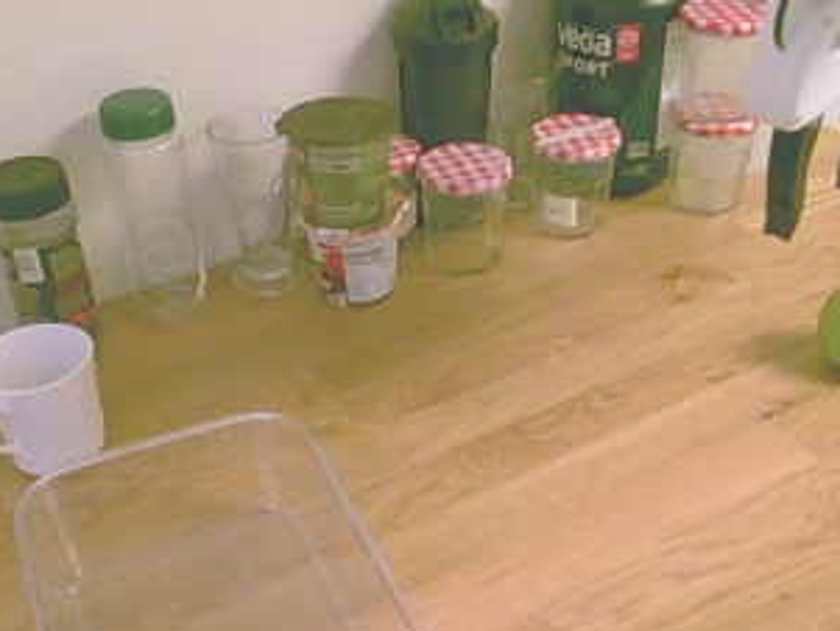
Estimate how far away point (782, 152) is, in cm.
68.6
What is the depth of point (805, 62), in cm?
60.6
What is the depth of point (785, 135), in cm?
67.6
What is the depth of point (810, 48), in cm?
60.3
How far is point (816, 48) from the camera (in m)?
0.605
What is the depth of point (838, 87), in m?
0.647
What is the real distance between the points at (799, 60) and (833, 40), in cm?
3.2
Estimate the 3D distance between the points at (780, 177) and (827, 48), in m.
0.101
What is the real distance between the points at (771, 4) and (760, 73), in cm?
3.8
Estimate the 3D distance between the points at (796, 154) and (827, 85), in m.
0.054
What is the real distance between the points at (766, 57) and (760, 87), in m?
0.018
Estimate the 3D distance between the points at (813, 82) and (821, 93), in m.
0.017
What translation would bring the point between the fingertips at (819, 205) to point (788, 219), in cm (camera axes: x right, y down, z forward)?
-3.4, 1.5, -3.6
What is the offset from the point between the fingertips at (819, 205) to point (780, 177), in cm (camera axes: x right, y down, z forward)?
-4.5, -1.0, -5.2
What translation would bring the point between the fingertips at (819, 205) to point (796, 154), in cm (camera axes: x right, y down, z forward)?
-4.2, -2.0, -7.2
